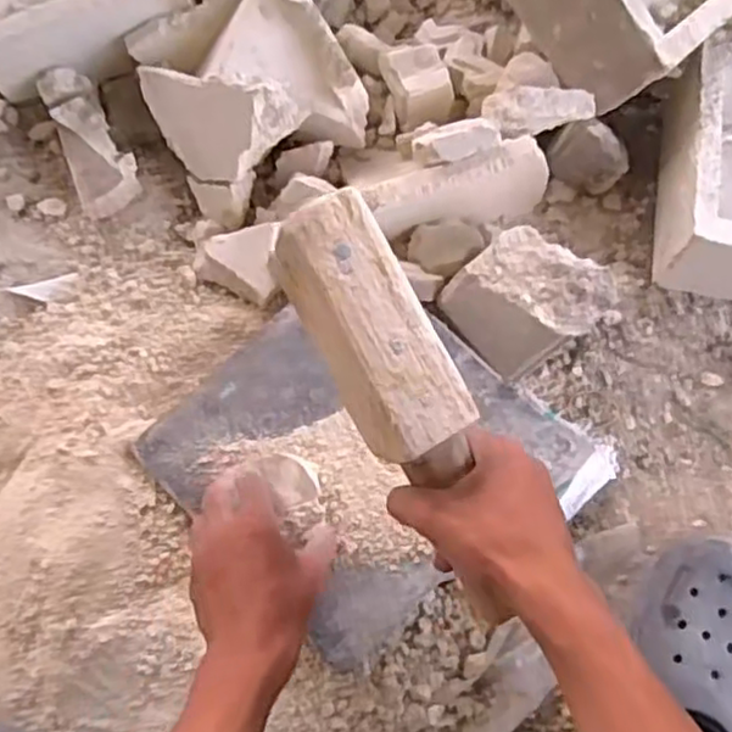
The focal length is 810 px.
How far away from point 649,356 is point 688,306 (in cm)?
6.4

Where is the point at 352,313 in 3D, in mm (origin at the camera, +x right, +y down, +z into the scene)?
(-6, -26, 420)

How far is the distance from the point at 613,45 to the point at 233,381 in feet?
1.377

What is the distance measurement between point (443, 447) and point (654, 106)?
52.7 cm

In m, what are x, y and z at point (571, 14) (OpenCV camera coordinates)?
(0.174, -0.296, 0.695)

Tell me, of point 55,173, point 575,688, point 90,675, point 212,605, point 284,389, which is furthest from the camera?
point 55,173

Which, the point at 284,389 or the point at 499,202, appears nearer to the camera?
the point at 284,389

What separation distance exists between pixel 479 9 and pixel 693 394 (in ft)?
1.487

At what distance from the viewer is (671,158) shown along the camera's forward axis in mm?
750

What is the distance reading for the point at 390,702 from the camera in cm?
60.3

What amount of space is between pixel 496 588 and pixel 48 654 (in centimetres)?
34.8

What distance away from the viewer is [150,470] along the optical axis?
629 mm

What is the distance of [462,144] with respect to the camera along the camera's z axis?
26.91 inches

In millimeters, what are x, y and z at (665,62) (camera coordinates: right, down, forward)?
(245, -247, 664)

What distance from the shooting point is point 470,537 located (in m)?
0.422

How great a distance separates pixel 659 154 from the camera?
2.562 feet

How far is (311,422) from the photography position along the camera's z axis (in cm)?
64.0

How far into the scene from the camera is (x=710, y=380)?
2.357 feet

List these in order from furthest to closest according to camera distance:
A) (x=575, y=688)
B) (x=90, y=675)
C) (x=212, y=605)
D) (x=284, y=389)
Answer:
(x=284, y=389) > (x=90, y=675) > (x=212, y=605) > (x=575, y=688)

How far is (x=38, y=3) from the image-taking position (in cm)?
73.2

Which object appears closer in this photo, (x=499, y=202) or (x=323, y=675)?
(x=323, y=675)

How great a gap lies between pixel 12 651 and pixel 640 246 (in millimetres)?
626

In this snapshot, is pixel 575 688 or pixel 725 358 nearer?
pixel 575 688
